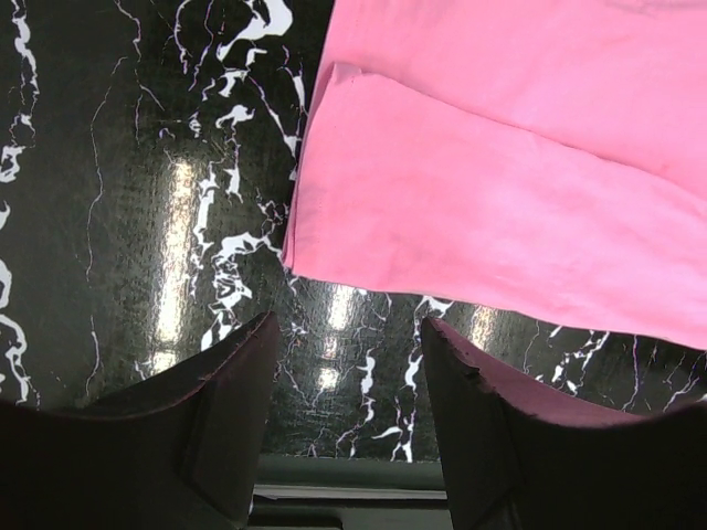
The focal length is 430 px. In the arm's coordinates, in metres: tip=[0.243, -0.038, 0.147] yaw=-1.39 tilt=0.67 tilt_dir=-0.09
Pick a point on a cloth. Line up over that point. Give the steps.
Cloth: at (504, 157)
Spot straight below the gripper: (311, 258)
Gap right in the image ≈ 0.133 m
Gap up in the image ≈ 0.063 m
Image right, in the arm's axes = (cos(yaw), sin(yaw)) = (cos(-1.39), sin(-1.39)) = (0.180, -0.984)
Image up, in the arm's axes = (-sin(yaw), cos(yaw)) = (0.984, 0.180)
Move = gap right * image right + gap up * image up = 0.133 * (0.180, -0.984) + 0.063 * (0.984, 0.180) = (0.086, -0.120) m
New position = tip + move = (0.243, -0.038) + (0.086, -0.120) = (0.329, -0.158) m
Distance to move = sqrt(0.086^2 + (-0.120)^2) = 0.148 m
Lined up already (within 0.02 m)? 0.148 >= 0.02, so no
